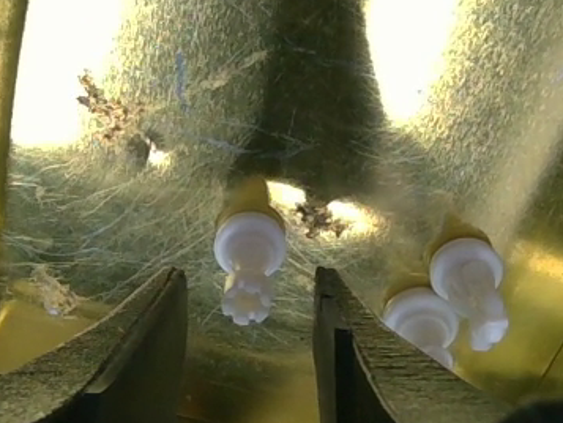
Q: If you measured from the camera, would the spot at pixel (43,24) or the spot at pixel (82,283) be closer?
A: the spot at pixel (43,24)
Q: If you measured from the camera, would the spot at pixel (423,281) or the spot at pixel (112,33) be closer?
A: the spot at pixel (112,33)
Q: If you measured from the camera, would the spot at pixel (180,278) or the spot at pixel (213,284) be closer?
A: the spot at pixel (180,278)
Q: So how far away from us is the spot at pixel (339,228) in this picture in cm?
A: 17.1cm
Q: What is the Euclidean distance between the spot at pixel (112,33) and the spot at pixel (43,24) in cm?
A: 1.5cm
